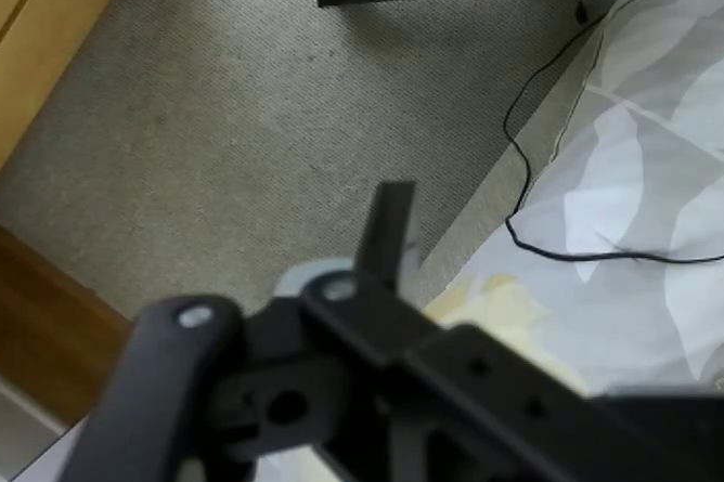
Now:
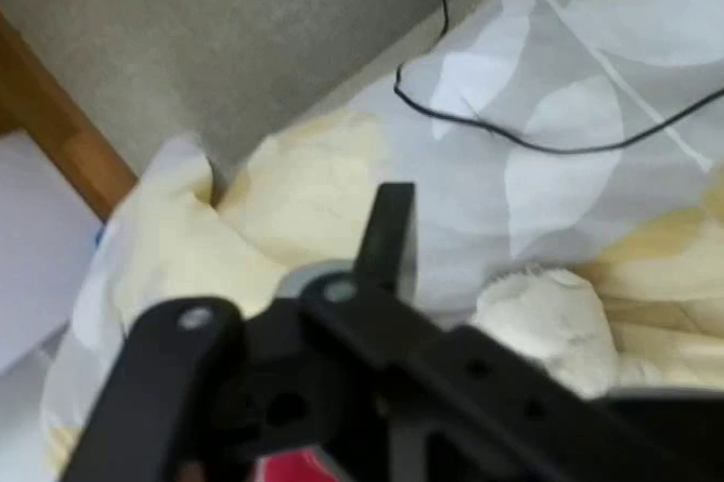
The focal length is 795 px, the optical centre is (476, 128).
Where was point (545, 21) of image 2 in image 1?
[655, 138]
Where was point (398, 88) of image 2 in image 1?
[519, 241]
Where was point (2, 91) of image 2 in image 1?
[89, 354]
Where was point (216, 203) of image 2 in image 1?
hidden
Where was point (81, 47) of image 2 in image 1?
[156, 287]
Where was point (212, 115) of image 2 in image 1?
hidden
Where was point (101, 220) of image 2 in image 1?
hidden
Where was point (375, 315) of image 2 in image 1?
on the gripper
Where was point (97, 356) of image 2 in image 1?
out of view
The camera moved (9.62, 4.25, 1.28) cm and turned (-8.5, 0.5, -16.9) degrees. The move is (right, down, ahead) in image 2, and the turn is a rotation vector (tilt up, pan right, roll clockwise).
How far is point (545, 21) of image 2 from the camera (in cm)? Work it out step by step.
Same point in image 1: (655, 138)
Lens distortion: small
Corrected for the turn = (655, 138) rotated by (8.5, -0.5, 16.9) degrees = (655, 72)
Parallax in x = 655 - 545 = 110 px
Pixels from centre = 655 - 476 = 179 px
Depth = (focal length × move right - pixels from centre × move ahead) / parallax = (795 × 9.62 - 179 × 1.28) / 110 = (7647.9 - 229.12) / 110 = 7418.78 / 110 = 67.4 cm
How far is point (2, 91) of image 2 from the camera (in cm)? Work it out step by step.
Same point in image 1: (89, 354)
Lens distortion: small
Corrected for the turn = (89, 354) rotated by (8.5, -0.5, 16.9) degrees = (57, 113)
Parallax in x = 57 - 2 = 55 px
Pixels from centre = 57 - 476 = -419 px
Depth = (focal length × move right - pixels from centre × move ahead) / parallax = (795 × 9.62 - (-419) × 1.28) / 55 = (7647.9 - (-536.32)) / 55 = 8184.22 / 55 = 148.8 cm
